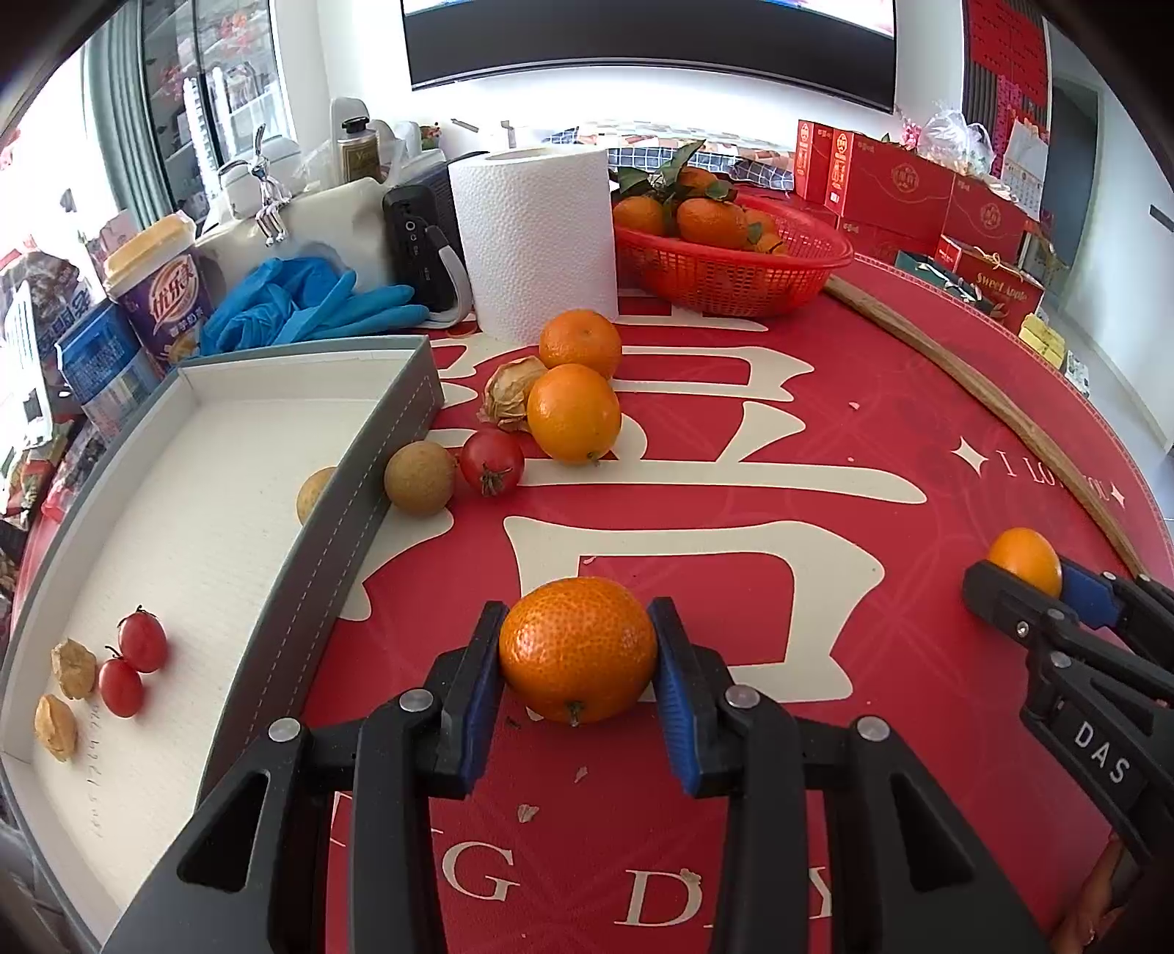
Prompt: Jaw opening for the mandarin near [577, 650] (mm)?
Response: 35 mm.

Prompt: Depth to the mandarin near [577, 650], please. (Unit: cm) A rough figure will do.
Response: 9 cm.

